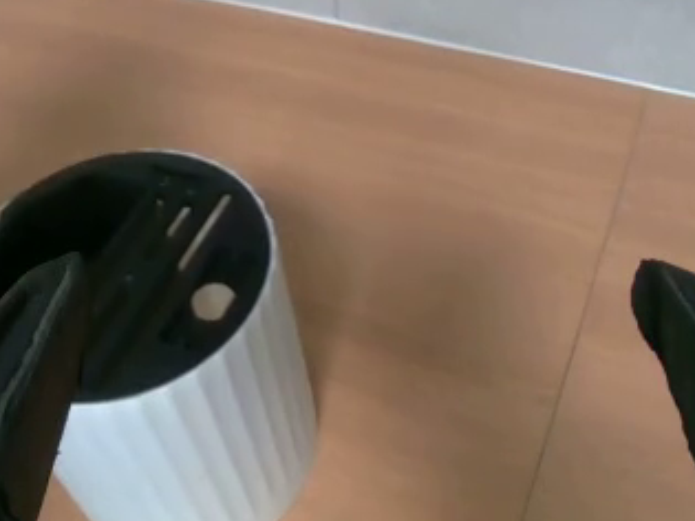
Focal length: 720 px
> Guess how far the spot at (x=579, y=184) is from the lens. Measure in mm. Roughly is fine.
647 mm
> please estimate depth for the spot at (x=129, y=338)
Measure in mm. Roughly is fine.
306 mm
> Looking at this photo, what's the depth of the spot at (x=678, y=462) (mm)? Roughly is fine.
470 mm
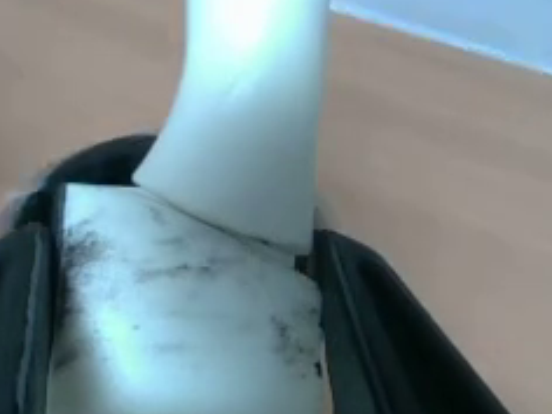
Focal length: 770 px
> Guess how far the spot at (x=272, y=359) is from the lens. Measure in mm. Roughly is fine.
124 mm
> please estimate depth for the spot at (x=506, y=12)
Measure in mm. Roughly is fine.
740 mm
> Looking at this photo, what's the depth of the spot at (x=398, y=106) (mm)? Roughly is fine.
736 mm
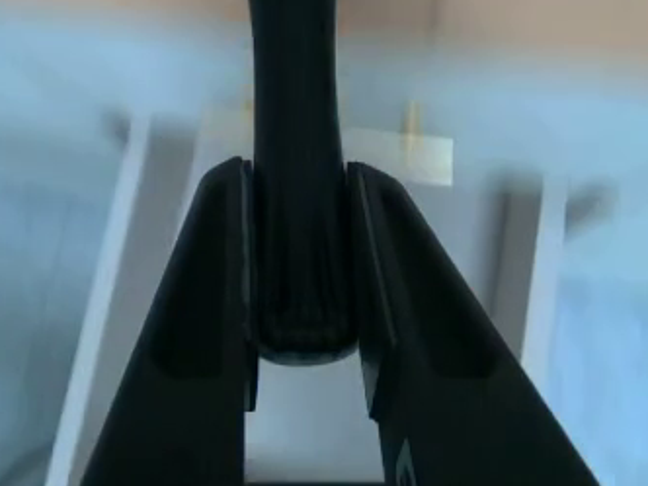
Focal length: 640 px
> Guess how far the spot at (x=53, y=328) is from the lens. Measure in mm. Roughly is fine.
1075 mm
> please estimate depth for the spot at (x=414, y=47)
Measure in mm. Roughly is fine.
269 mm
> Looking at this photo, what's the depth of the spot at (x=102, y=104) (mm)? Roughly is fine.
445 mm
